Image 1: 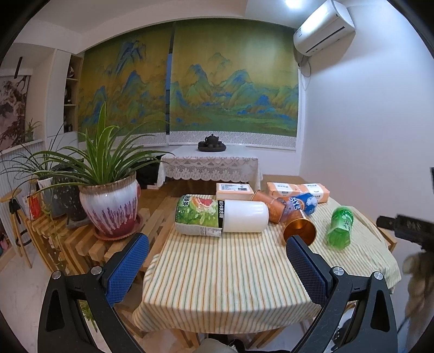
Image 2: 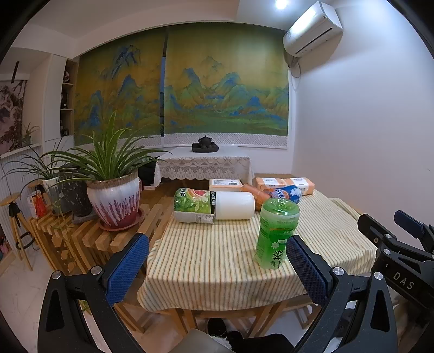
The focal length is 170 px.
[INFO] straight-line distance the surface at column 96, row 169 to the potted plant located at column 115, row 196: 10.3cm.
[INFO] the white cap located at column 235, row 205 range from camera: 40.7cm.
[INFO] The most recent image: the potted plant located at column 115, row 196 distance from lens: 34.7cm.
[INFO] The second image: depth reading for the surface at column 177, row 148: 174.3cm.
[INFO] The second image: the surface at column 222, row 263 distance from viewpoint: 28.6cm.
